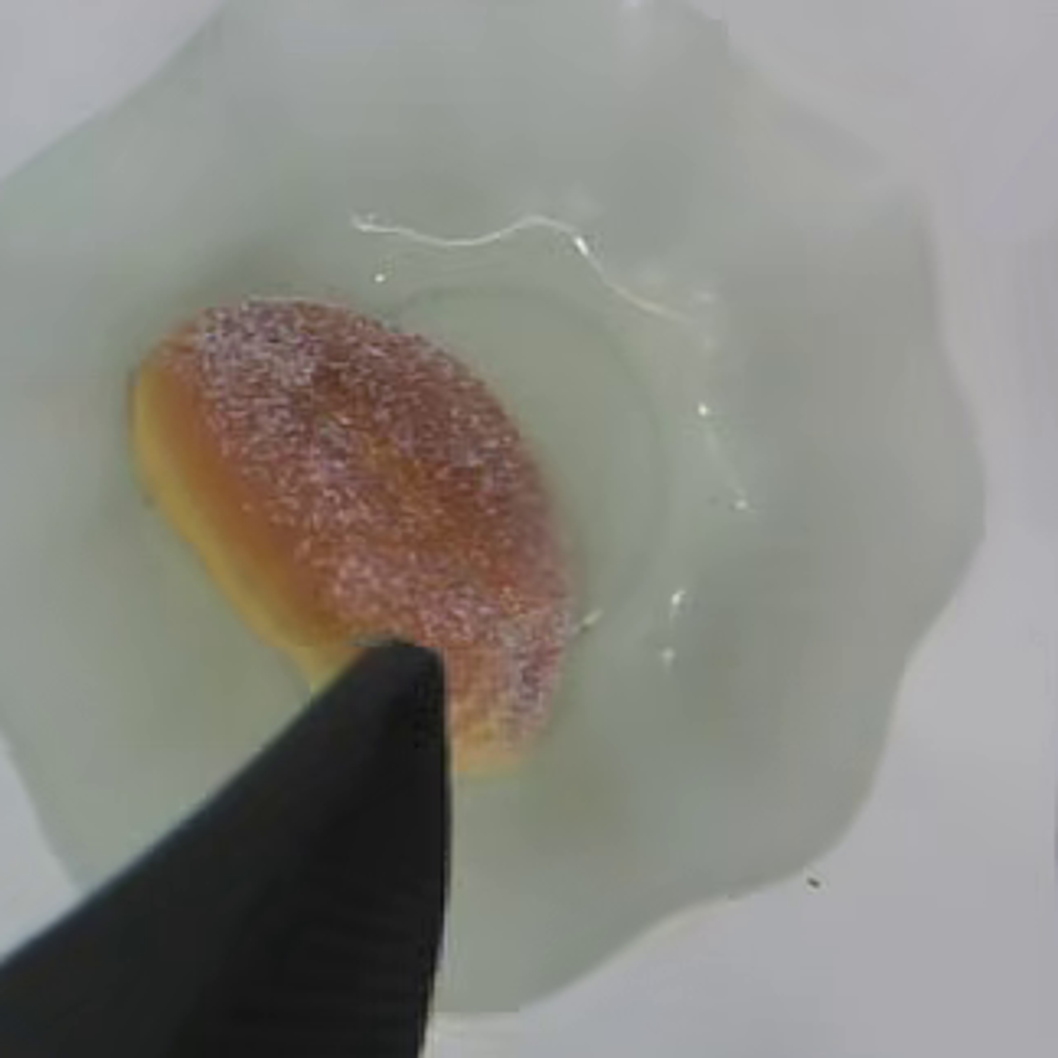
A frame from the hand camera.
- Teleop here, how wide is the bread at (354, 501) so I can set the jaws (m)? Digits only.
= 0.07
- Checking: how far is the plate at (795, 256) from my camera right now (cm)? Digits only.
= 37
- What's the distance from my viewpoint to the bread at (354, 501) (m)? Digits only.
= 0.31
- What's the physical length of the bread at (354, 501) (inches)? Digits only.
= 4
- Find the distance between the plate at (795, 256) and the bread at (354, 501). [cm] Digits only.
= 12
